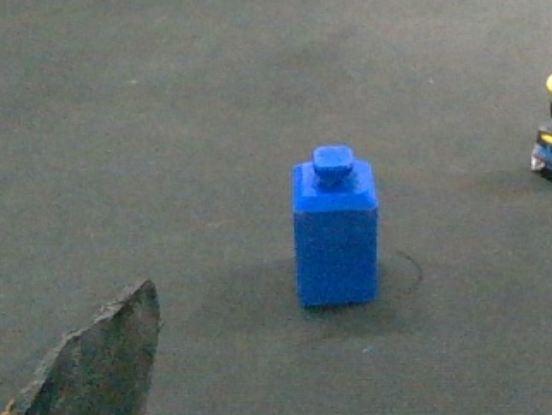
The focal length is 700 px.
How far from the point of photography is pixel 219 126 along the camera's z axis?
0.60 m

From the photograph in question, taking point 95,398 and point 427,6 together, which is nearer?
point 95,398

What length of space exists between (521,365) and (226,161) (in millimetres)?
282

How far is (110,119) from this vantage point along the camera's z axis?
2.046 feet

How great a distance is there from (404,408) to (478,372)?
0.05 m

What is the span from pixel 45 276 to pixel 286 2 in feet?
1.71

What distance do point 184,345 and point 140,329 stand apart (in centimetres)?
30.3

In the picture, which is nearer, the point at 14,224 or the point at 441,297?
the point at 441,297

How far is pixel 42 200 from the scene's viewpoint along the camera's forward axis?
20.67 inches

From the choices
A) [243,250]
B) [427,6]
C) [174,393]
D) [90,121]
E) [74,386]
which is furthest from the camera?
[427,6]

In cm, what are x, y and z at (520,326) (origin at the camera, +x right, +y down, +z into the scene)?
(13.9, 6.8, 38.6)

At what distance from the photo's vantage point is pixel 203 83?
2.208 ft

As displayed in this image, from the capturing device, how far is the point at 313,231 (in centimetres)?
37.7

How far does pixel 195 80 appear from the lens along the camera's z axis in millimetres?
681

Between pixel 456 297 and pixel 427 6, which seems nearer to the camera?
pixel 456 297

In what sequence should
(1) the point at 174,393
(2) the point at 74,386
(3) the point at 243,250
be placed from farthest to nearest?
(3) the point at 243,250 → (1) the point at 174,393 → (2) the point at 74,386

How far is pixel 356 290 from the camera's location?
402 mm

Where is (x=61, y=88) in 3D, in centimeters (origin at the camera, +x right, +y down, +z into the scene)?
(-19.8, -11.2, 68.0)

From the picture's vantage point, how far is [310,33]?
770 mm

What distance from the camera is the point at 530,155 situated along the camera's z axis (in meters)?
0.53

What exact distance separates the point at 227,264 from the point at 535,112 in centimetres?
31.7

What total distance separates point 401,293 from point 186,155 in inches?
8.96

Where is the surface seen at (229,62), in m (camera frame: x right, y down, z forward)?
(-0.046, -0.148, 0.714)
